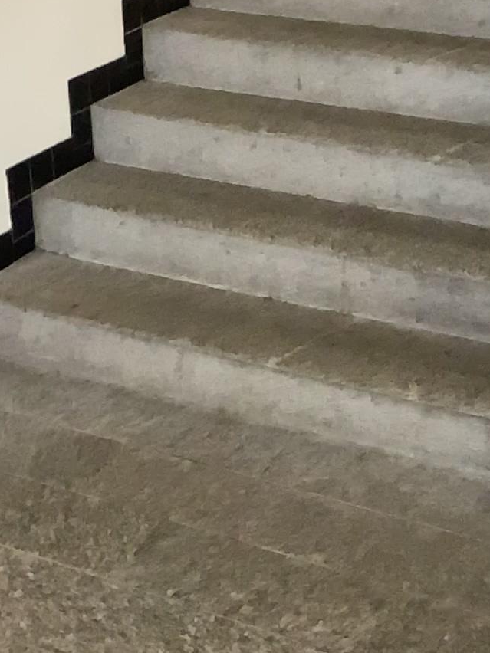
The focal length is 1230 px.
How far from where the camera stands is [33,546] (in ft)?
7.90

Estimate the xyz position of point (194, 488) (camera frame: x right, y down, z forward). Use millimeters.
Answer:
(-104, 331, 2577)

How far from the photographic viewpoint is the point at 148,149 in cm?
327

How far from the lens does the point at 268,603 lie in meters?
2.26

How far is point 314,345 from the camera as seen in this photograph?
9.21 feet

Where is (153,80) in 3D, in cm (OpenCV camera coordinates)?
(-27, -71, 352)

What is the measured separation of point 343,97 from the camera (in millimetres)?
3259

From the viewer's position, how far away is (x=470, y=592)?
2.28 meters

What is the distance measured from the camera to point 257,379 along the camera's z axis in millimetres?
2758

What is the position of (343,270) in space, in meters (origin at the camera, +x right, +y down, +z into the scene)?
(0.23, -0.13, 2.91)

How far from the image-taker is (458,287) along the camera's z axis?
2.82 m

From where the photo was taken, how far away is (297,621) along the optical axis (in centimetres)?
221
